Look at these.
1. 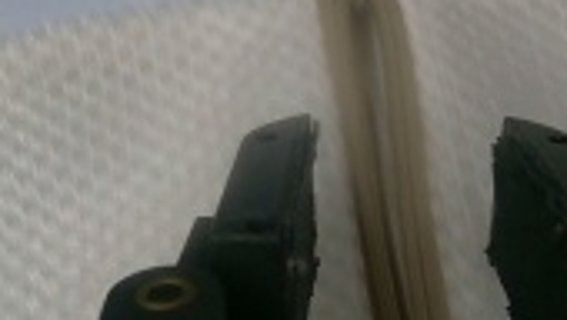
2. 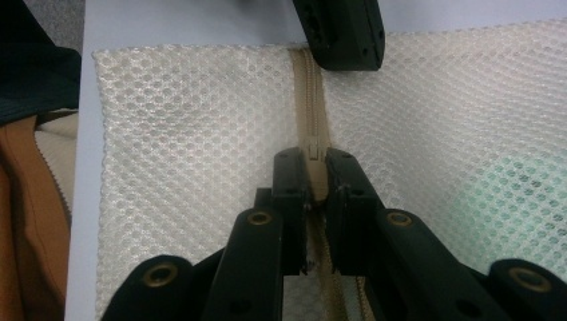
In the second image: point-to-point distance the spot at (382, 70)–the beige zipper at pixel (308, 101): 3.7 centimeters.
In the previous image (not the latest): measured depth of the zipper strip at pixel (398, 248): 12.6 centimeters.
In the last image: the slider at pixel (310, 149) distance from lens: 9.9 centimeters.
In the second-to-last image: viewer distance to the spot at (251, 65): 13.7 centimeters.
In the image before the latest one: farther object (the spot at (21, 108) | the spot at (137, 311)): The spot at (21, 108).
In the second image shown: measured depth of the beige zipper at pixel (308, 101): 12.2 centimeters.
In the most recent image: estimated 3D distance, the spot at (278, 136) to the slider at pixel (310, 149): 2.3 centimeters.
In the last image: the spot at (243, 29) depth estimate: 13.4 centimeters.
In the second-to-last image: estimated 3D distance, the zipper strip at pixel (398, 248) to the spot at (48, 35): 7.6 centimeters.
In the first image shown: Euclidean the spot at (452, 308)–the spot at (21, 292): 7.5 centimeters.
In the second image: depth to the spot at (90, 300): 10.0 centimeters.
